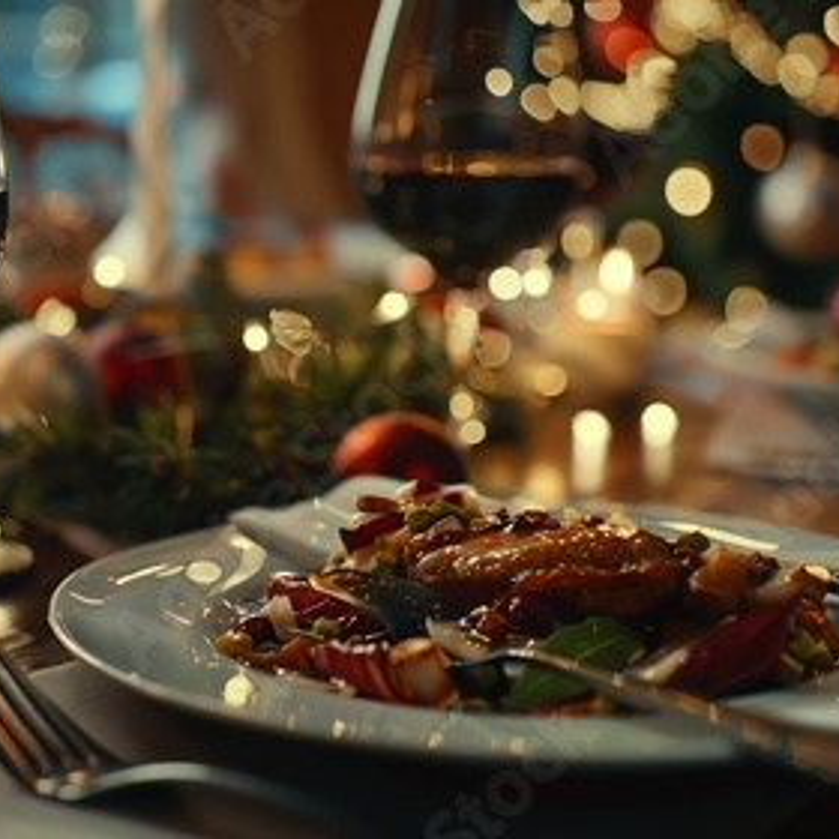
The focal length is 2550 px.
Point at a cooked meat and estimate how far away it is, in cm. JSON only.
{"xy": [528, 555], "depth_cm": 71.2}
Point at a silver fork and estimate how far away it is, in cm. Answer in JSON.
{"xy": [73, 747], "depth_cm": 64.7}
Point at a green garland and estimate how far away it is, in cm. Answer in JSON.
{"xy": [226, 420], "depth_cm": 101.2}
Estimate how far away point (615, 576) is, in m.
0.688
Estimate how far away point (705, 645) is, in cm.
66.4
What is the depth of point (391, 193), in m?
1.027
